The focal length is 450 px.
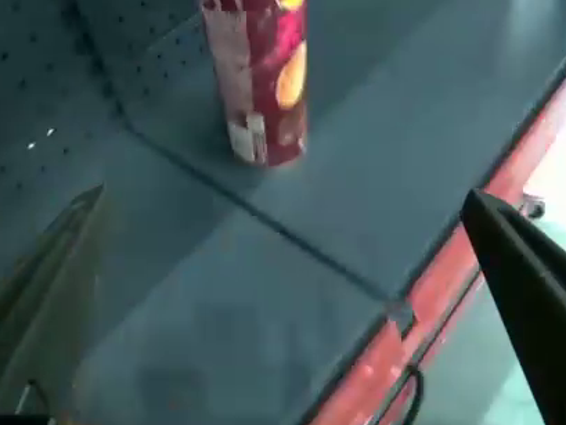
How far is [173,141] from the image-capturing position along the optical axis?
1.336ft

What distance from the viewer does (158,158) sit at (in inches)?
15.64

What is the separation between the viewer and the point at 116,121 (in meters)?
0.418

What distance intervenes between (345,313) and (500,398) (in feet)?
3.484

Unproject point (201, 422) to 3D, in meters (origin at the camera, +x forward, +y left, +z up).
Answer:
(0.269, 0.049, -0.127)

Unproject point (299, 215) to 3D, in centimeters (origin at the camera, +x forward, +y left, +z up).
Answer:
(35.3, -1.2, -0.3)

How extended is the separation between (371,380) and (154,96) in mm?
318

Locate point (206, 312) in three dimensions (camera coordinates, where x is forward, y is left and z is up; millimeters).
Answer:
(311, 53, -69)

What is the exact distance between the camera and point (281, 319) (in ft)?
1.001

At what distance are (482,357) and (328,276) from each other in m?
1.069

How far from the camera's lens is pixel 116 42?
38.1 cm

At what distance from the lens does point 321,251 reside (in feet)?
1.096

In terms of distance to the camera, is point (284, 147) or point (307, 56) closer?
point (284, 147)

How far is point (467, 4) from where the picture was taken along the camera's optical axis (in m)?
0.501

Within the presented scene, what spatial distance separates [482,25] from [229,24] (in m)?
0.315

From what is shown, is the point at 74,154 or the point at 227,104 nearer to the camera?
the point at 227,104

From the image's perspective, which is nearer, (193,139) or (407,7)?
(193,139)

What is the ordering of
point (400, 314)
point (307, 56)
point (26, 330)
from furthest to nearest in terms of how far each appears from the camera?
point (307, 56) → point (400, 314) → point (26, 330)

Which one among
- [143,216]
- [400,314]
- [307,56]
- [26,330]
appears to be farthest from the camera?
[307,56]

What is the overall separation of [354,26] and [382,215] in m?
0.244

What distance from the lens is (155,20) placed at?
402mm

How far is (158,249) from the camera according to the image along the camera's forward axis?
34.2 cm

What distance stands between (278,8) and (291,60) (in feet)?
0.134
